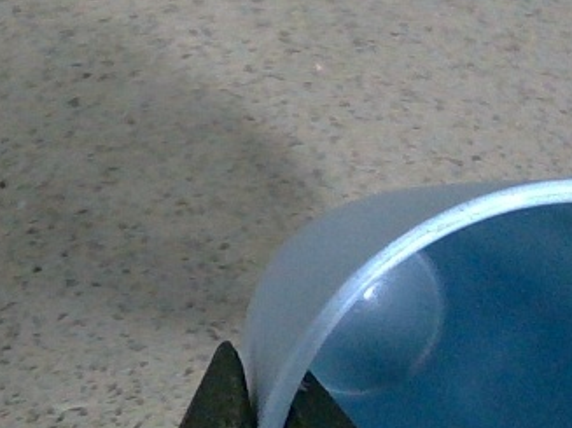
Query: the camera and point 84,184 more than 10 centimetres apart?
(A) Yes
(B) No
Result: (A) Yes
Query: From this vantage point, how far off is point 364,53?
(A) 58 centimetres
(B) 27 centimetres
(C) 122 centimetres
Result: (B) 27 centimetres
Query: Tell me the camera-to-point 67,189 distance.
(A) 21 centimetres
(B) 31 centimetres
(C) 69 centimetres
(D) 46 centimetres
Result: (A) 21 centimetres
